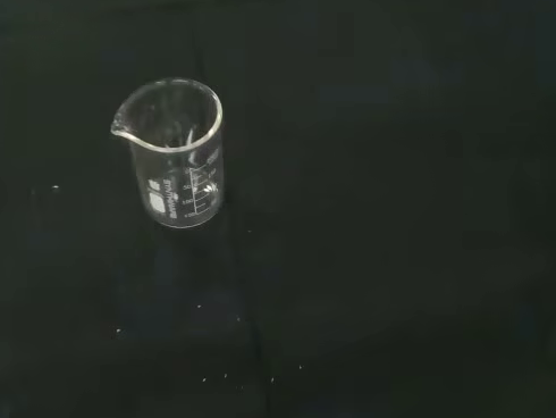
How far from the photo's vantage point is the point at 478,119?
0.598 metres

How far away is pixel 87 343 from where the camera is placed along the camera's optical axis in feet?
1.549

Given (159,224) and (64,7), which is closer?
(159,224)

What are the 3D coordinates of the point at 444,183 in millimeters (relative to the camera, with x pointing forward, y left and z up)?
(559, -132, 20)

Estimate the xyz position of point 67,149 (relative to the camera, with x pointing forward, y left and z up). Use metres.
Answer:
(0.567, 0.174, 0.049)

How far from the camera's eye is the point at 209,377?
0.462m

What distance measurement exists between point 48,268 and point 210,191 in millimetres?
132

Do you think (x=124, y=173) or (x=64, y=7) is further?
(x=64, y=7)

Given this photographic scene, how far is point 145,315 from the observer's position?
485mm

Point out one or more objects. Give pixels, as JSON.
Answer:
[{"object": "beaker", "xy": [175, 153]}]

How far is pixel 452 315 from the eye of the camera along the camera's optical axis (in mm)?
494

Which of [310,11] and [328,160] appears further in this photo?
[310,11]

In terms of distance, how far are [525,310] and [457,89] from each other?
21.3cm

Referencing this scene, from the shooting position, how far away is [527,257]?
0.523 m

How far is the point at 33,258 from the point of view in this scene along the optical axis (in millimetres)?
508

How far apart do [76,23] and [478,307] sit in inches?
17.31

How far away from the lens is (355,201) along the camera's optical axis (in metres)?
0.546

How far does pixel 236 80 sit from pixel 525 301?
0.988 ft
